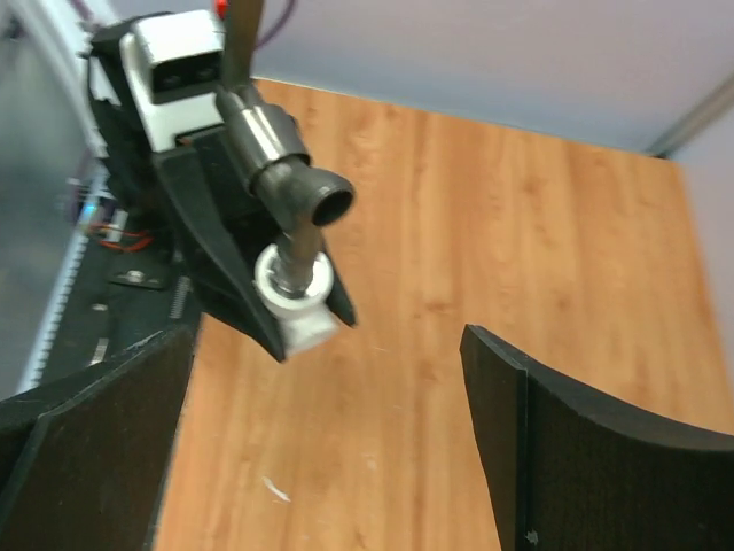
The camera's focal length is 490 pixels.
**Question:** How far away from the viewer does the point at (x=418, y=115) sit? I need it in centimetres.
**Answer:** 76.6 cm

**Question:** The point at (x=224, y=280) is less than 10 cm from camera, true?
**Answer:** No

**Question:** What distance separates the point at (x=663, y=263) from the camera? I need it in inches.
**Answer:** 29.6 in

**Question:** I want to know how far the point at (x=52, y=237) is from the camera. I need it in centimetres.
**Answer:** 56.6 cm

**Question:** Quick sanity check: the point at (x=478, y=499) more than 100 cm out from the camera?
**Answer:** No

